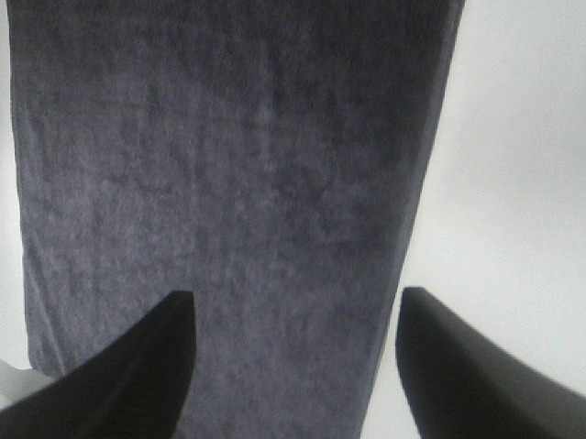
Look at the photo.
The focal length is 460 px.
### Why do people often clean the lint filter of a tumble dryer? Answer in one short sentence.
A clogged filter slows drying and can be a fire risk.

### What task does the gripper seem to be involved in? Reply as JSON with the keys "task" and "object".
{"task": "handling or folding", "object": "dark cloth"}

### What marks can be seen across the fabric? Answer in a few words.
faint crease lines

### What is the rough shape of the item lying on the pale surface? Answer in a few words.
roughly rectangular

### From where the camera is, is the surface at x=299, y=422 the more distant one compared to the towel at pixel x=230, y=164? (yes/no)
yes

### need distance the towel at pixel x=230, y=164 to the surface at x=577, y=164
Close to 17.7 cm.

